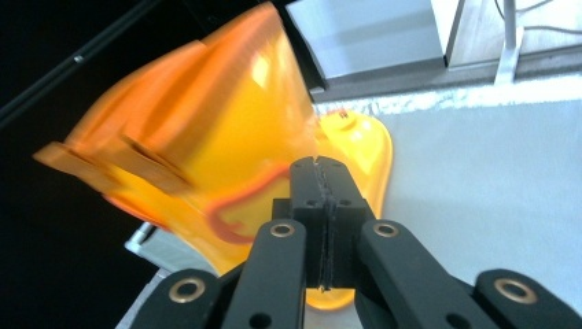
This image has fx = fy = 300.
[request] Can you estimate how far the surface at <140, 59> is from the surface at <504, 211>? Use cm. Format: JSON
[reply] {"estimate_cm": 123.2}
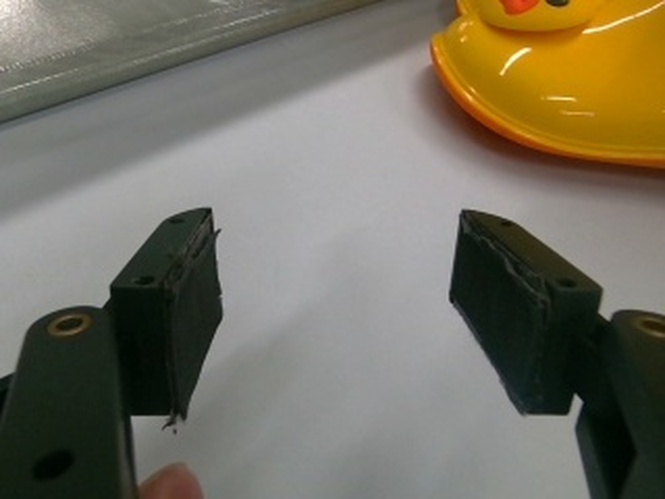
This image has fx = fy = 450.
[request] Can you estimate how far the surface at <163, 408> is from the surface at <566, 163>? Use cm. Format: JSON
[reply] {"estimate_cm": 22.2}
